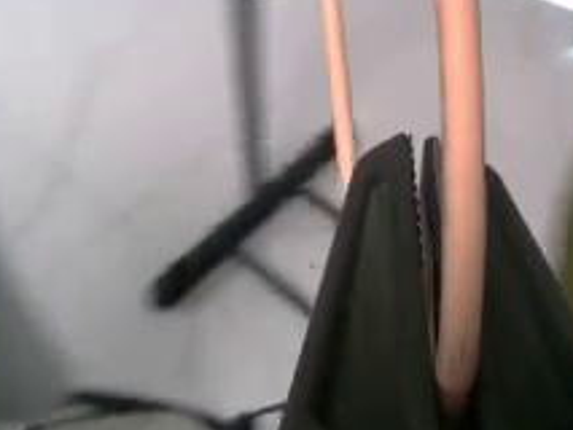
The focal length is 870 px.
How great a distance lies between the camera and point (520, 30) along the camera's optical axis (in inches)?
60.58

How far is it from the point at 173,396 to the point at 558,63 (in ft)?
2.852

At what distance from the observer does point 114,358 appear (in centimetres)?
123.2

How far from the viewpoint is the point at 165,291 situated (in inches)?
49.57

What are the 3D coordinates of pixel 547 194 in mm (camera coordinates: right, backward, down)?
(421, -1369, -34)

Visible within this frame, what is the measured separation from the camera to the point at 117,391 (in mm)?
1210

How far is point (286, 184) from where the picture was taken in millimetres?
1355

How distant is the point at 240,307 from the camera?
4.171ft

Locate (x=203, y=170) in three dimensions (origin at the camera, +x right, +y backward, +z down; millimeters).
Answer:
(-128, -1394, -73)

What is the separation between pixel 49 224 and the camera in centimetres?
134.0

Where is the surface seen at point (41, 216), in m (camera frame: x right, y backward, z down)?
(-0.366, -1.348, 0.000)

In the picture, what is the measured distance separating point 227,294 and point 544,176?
1.792 ft

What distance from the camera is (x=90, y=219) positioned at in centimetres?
134.5

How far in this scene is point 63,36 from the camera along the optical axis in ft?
5.022
